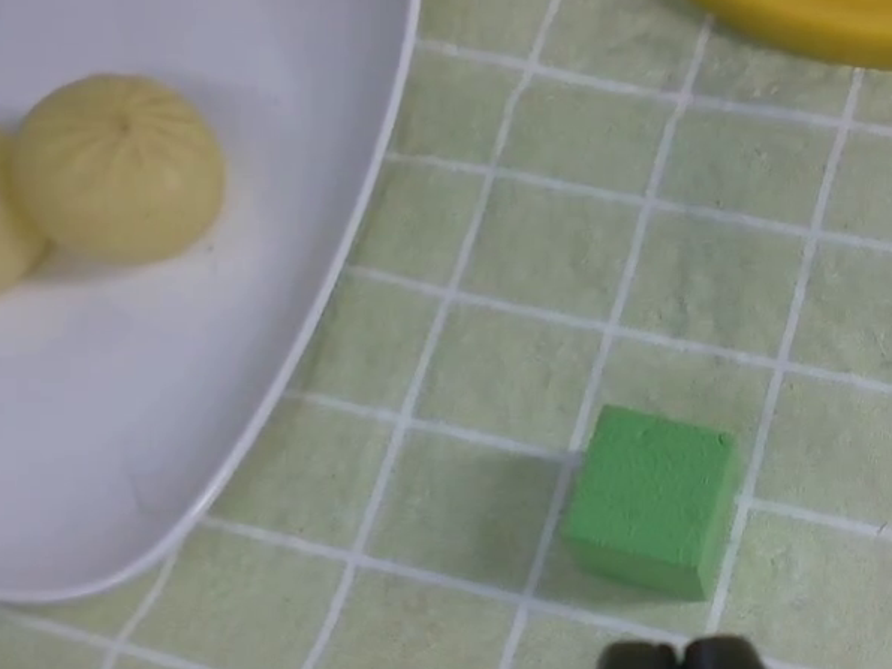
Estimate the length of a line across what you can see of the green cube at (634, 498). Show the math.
Physical size ≈ 3.8 cm
Edges: (577, 484), (728, 521)
Apparent size = √((728 − 577)² + (521 − 484)²) = 155 px
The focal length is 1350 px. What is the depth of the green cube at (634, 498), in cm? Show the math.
Distance from the camera = focal length × physical size ÷ apparent size = 1350 × 3.8 ÷ 155 = 33.1 cm
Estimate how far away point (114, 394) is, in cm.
38.5
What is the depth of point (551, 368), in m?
0.379
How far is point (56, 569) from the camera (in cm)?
36.0
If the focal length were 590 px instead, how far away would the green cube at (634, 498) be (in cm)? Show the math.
Distance from the camera = focal length × physical size ÷ apparent size = 590 × 3.8 ÷ 155 = 14.5 cm
